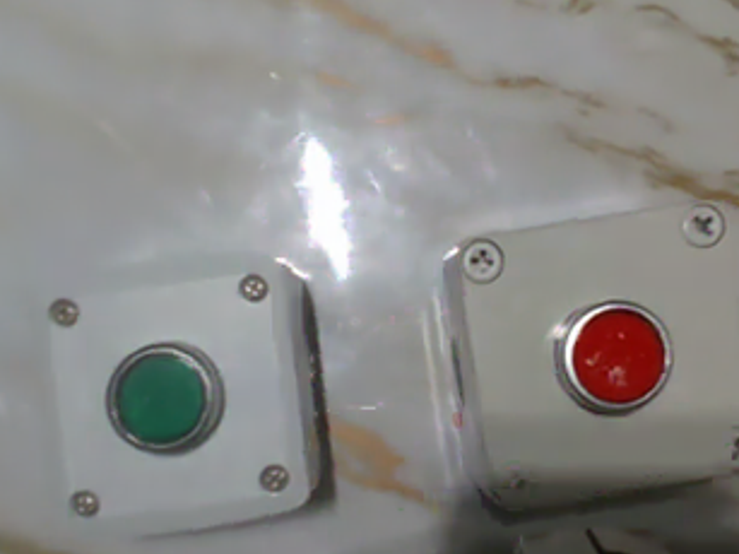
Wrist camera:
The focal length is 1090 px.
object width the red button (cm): 2.5
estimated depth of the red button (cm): 27.1
